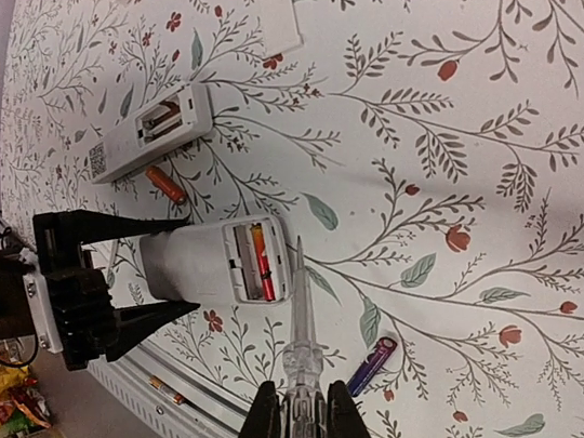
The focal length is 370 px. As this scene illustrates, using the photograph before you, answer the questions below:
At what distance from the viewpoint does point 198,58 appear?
235 mm

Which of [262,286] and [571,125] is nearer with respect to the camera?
[571,125]

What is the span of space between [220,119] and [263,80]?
0.134ft

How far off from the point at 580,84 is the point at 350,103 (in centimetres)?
11.4

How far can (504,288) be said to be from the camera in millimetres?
153

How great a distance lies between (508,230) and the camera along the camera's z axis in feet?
0.489

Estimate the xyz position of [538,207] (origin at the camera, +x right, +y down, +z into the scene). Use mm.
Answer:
(110, -5, 140)

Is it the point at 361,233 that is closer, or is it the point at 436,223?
the point at 436,223

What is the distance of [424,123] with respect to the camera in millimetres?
163

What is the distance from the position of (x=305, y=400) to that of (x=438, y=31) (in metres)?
0.164

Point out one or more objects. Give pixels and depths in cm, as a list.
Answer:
- white cover (277, 9): 19.6 cm
- remote (195, 265): 23.6 cm

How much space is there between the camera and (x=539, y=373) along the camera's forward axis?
0.146 metres

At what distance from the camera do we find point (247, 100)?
0.713 feet

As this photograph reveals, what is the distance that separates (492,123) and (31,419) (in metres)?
0.965

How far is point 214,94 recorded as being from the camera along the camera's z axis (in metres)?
0.231

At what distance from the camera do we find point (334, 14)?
0.178 meters

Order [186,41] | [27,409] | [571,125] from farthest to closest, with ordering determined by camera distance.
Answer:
[27,409] → [186,41] → [571,125]

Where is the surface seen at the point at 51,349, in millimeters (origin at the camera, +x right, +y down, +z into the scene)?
(-112, 62, 140)
